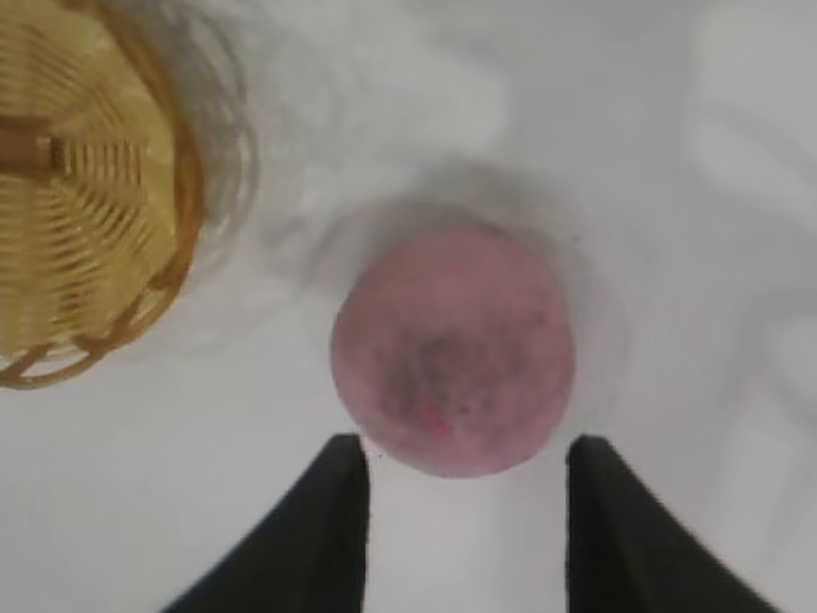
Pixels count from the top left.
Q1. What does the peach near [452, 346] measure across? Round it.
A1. Approximately 6 centimetres

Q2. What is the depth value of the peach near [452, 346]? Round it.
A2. Approximately 21 centimetres

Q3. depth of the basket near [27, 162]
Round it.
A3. Approximately 24 centimetres

